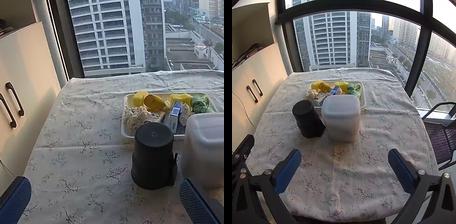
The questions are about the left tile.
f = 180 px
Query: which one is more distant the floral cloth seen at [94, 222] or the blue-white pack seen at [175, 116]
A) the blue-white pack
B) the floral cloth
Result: A
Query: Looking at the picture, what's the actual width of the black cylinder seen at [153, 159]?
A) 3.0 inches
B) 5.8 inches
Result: A
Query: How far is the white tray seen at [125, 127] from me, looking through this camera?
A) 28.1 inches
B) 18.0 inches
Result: B
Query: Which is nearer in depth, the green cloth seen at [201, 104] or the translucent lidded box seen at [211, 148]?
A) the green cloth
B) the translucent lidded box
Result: B
